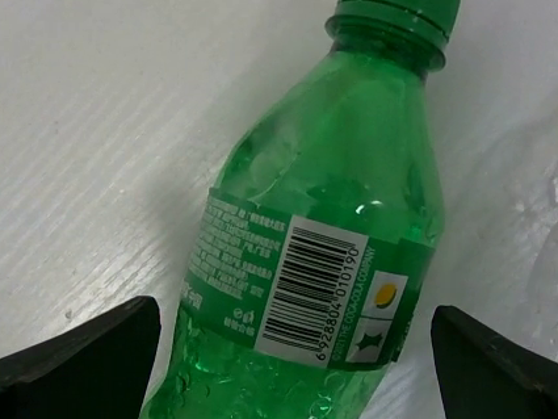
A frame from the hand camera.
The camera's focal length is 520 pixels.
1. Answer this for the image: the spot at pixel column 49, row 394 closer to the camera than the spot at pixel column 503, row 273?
yes
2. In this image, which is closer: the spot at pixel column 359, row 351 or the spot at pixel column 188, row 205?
the spot at pixel column 359, row 351
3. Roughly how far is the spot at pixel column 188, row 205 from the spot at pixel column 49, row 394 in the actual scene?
89 mm
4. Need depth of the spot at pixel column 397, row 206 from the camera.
109 mm
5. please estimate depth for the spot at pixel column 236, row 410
111 mm
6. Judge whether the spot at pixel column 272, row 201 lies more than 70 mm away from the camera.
yes
